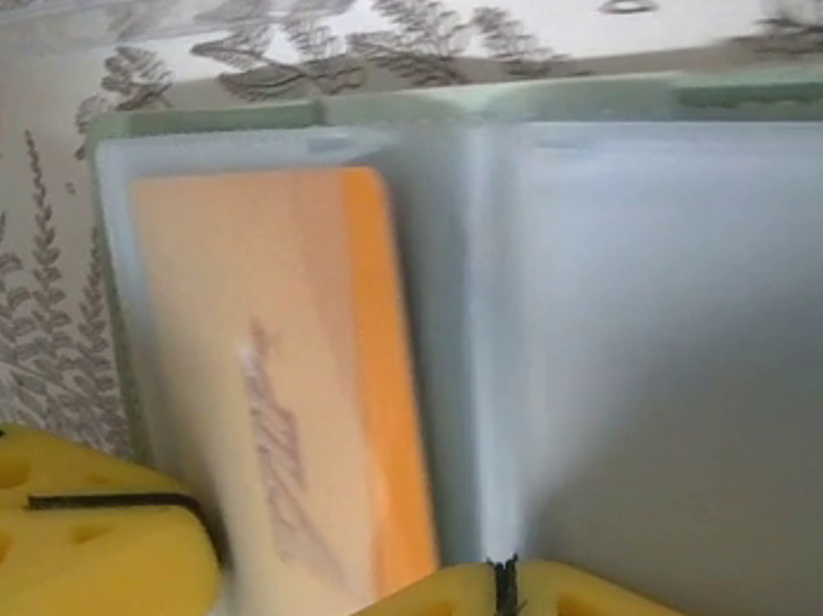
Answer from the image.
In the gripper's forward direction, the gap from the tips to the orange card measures 2.8 centimeters.
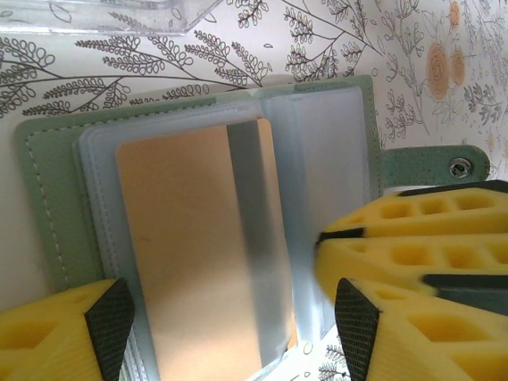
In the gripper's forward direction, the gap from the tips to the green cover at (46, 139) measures 1.1 centimeters.
